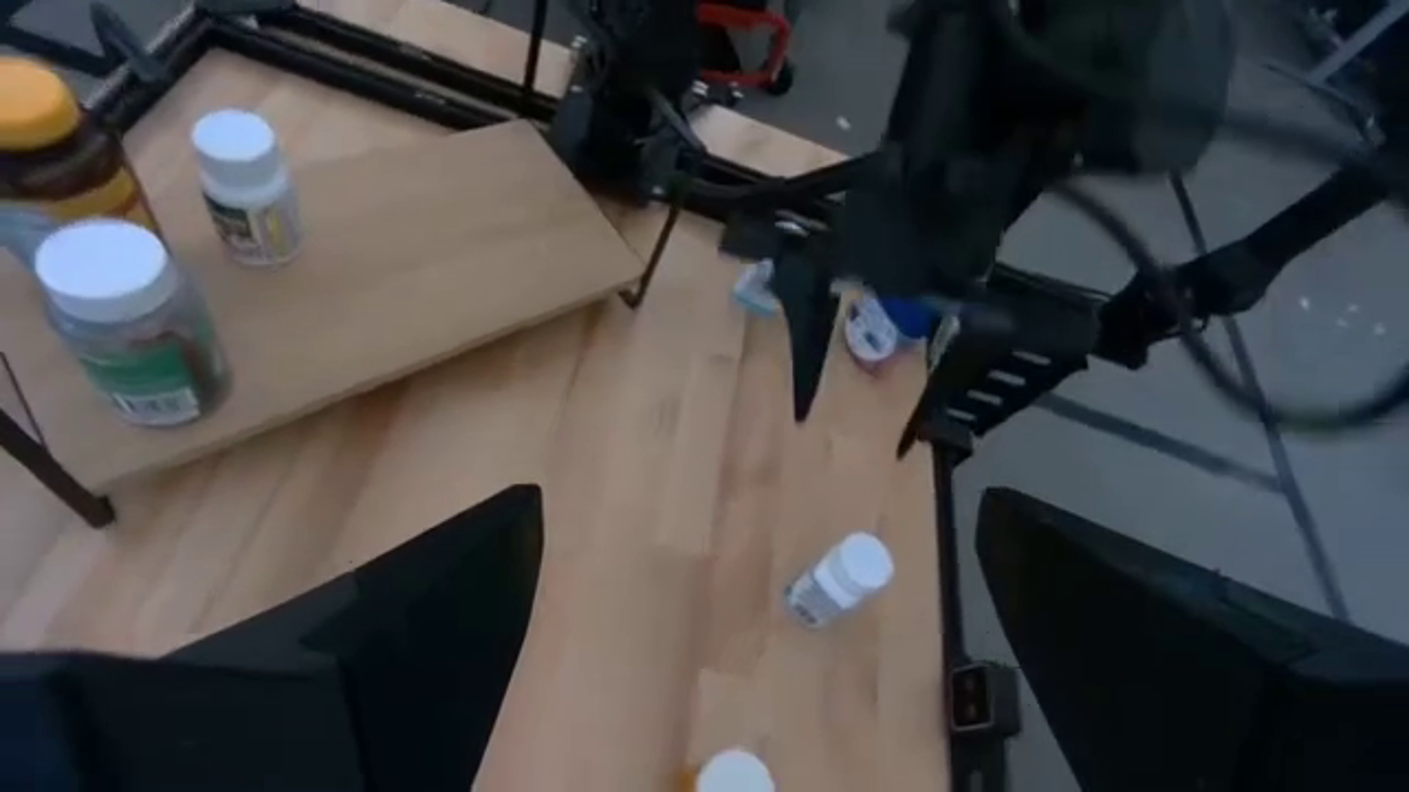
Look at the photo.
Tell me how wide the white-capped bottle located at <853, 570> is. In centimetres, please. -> Roughly 3.8 centimetres
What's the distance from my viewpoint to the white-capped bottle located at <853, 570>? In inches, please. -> Roughly 18.8 inches
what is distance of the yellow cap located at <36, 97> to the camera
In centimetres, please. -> Roughly 34.9 centimetres
